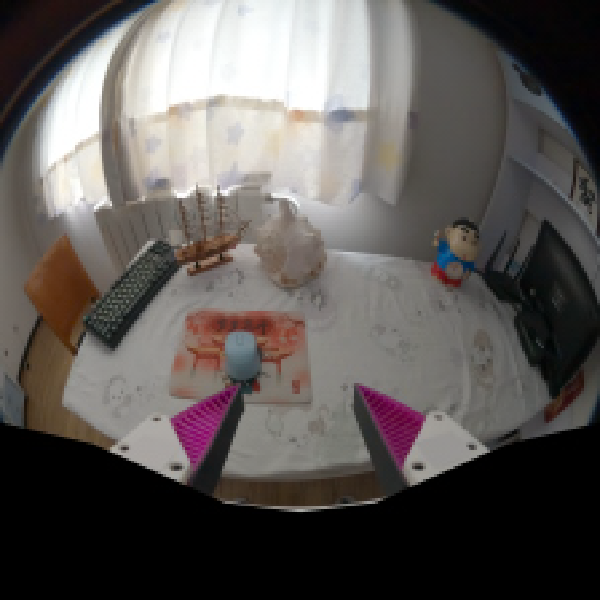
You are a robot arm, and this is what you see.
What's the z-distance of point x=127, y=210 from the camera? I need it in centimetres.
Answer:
That's 71 centimetres.
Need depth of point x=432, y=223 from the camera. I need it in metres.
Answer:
Estimated at 0.82 metres.
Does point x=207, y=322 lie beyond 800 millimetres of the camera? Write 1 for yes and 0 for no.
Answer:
0
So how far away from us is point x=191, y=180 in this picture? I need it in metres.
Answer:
Maybe 0.69 metres.
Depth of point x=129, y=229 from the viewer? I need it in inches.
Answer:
Roughly 31 inches.
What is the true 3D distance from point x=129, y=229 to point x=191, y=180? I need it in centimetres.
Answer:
I'd say 38 centimetres.
